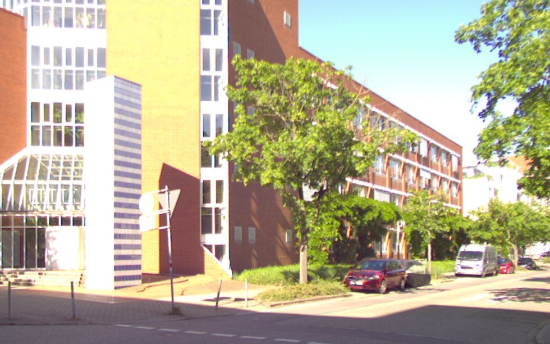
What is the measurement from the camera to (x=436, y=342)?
35.4 ft

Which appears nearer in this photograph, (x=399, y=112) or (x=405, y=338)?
(x=405, y=338)

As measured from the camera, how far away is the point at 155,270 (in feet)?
88.9

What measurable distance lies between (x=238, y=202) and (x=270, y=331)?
20226 mm

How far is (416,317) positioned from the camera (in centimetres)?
1546

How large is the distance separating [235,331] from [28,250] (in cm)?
2357

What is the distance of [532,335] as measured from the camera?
12.4 m

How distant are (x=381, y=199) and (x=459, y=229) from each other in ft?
54.6

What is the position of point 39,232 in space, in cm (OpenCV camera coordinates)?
(-1346, 327, 3030)

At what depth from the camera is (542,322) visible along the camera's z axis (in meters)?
15.2

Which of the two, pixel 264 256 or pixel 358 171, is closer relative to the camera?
pixel 358 171

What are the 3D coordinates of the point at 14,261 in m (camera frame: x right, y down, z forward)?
(-14.84, 4.84, 29.84)

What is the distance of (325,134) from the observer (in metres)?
20.2

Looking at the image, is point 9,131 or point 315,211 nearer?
point 315,211

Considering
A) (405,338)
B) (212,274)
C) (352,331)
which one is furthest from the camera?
(212,274)

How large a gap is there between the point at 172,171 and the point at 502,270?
124ft

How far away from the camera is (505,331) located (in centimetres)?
1295

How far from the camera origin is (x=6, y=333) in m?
10.6

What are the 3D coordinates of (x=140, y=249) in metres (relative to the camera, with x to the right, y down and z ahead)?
(-5.62, 3.09, 22.77)

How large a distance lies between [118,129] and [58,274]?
1012 cm

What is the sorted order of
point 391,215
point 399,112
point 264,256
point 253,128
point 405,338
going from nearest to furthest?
point 405,338
point 399,112
point 253,128
point 264,256
point 391,215

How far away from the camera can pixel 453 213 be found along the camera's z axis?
37.7m

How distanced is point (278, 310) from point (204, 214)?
569 inches
